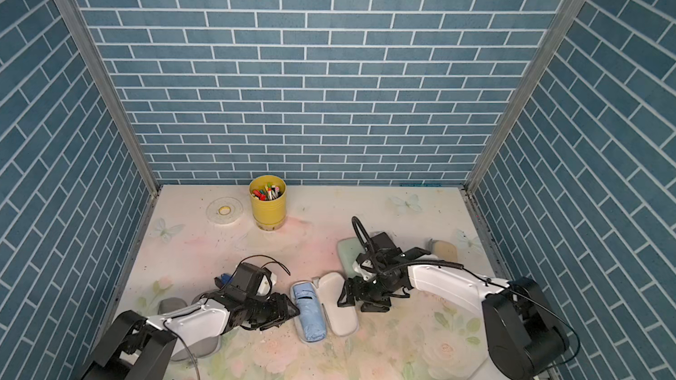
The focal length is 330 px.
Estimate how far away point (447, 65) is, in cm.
92.1
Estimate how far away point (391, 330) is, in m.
0.898
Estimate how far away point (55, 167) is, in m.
0.764
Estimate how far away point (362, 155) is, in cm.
116.6
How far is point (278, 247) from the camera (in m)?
1.063
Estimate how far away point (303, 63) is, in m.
0.916
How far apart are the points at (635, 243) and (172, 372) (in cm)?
105.0
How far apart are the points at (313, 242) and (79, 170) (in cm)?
68.0
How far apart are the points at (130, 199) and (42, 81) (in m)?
0.457
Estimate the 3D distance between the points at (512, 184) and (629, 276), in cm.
42.3
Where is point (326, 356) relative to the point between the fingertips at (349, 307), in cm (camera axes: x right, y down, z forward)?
-6.3, 11.7, -3.6
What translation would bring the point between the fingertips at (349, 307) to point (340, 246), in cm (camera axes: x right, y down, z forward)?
-0.8, -15.0, 14.2
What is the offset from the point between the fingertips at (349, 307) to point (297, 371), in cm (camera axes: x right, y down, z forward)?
-13.8, 14.3, -6.2
